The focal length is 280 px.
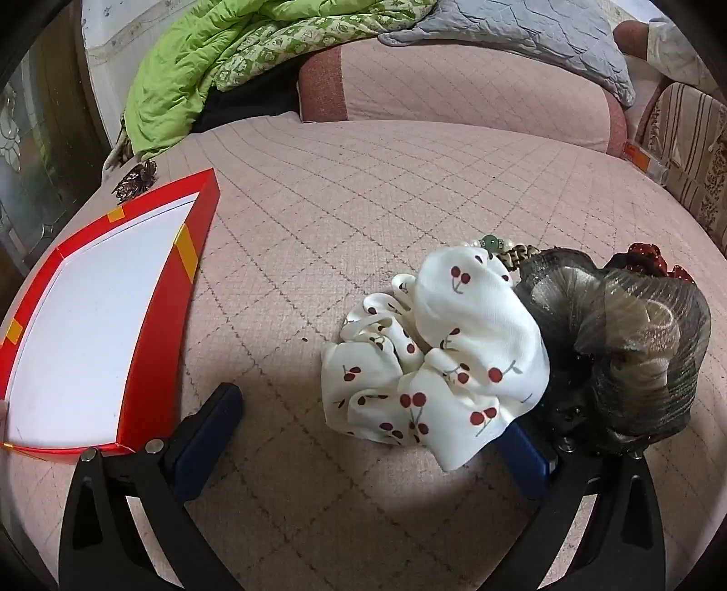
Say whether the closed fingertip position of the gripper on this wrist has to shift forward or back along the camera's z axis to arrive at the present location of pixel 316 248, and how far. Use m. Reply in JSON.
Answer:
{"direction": "forward", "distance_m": 0.046}

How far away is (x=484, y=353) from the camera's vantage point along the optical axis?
0.06 meters

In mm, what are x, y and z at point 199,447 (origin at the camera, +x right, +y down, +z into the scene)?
(-50, 44, 68)

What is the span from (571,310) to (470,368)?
0.121ft

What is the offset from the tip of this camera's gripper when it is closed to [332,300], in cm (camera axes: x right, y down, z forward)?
(-1.5, -3.7, 1.7)

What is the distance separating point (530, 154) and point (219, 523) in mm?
484

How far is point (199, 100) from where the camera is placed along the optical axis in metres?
0.43

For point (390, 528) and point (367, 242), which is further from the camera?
point (367, 242)

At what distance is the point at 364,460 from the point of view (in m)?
0.09

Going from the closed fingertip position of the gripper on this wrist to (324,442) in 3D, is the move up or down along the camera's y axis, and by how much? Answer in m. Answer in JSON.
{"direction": "down", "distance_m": 0.018}

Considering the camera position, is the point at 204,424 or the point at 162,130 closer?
the point at 204,424

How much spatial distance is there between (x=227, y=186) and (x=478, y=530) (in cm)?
34.0

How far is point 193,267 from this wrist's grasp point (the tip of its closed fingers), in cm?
12.7

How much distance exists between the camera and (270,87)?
44.8 centimetres

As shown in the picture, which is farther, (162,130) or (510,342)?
(162,130)

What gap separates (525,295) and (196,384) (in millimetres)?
142

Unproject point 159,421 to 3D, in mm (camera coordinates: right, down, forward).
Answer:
(-80, 46, 82)

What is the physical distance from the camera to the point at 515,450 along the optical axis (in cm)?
6.8

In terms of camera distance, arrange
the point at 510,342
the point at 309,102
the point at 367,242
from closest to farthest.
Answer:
the point at 510,342 < the point at 367,242 < the point at 309,102

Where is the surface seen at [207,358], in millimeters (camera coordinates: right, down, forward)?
(-77, 27, 124)

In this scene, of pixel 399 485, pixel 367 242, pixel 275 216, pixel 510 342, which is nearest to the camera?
pixel 510 342

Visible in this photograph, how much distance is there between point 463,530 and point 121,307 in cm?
22.7

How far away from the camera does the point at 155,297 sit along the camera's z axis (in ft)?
0.34

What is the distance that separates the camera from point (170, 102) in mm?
375

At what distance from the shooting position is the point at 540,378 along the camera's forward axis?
0.06 metres

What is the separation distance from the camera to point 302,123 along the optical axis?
19.15 inches
